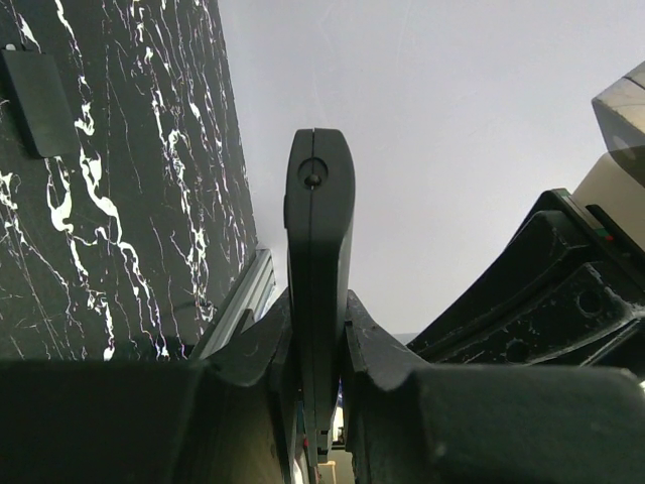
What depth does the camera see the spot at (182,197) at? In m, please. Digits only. 0.411
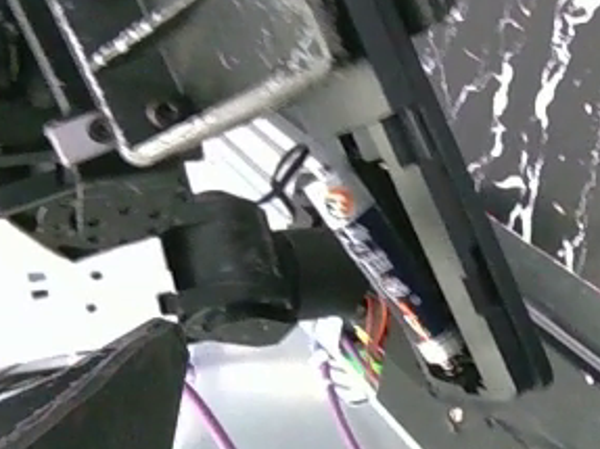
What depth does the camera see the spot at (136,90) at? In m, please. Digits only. 0.186
